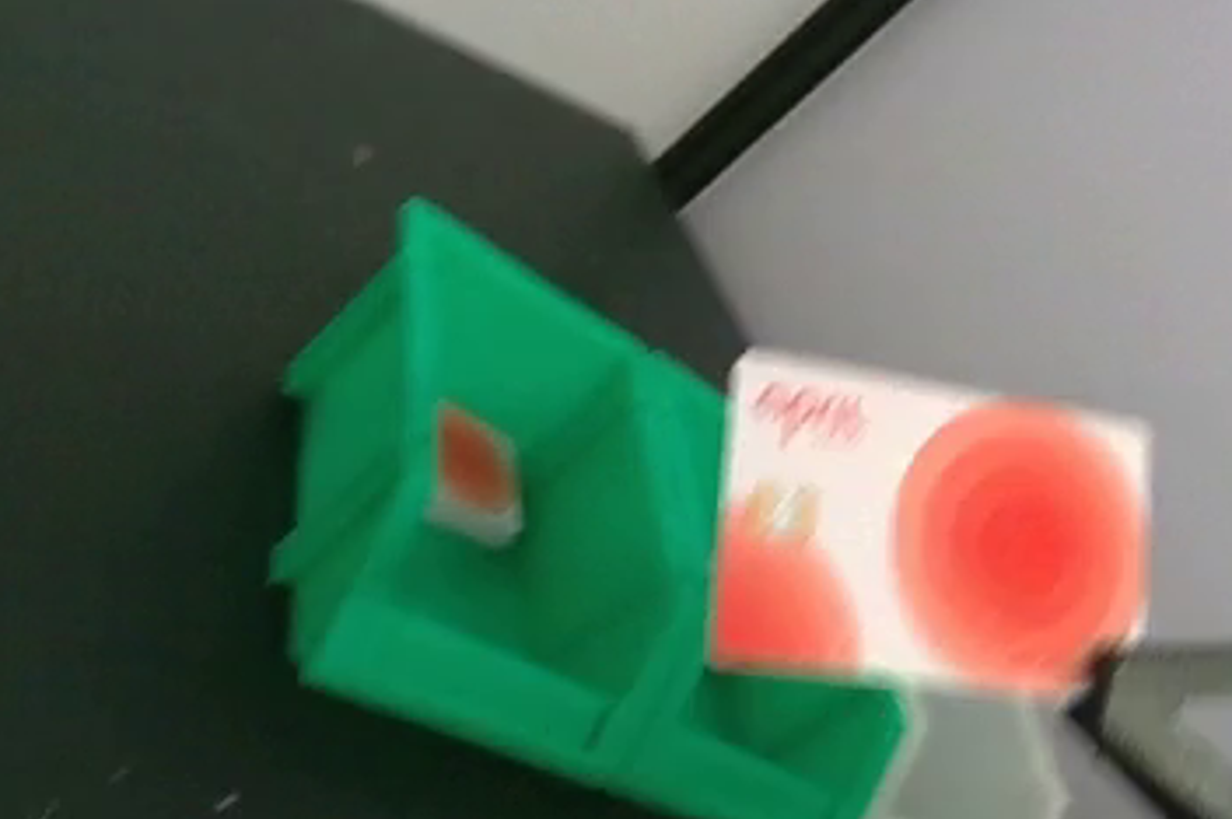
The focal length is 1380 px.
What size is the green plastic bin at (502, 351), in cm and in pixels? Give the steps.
True size ≈ 14.3 cm
Edges: (304, 421), (686, 558)
Size in the image = sqrt((686 - 304)^2 + (558 - 421)^2) = 406 px
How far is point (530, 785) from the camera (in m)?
0.479
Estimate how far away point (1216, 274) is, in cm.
80.1
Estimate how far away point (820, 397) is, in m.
0.247
